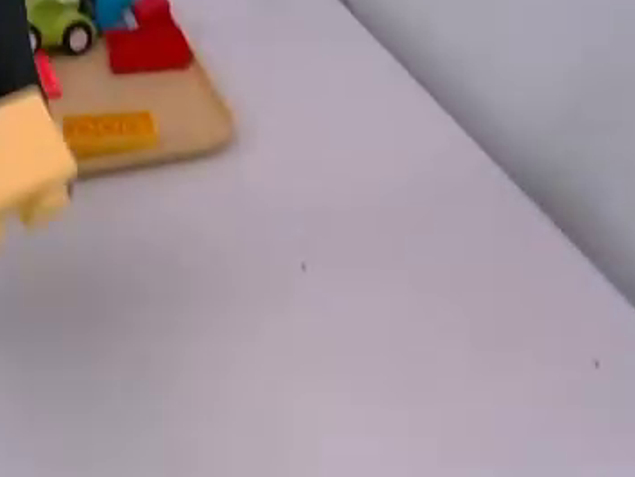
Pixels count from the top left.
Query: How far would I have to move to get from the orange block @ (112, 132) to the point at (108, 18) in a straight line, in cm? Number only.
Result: 17.3
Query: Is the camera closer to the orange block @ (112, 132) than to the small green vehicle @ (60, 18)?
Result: Yes.
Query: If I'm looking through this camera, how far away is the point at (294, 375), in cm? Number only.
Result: 37.5
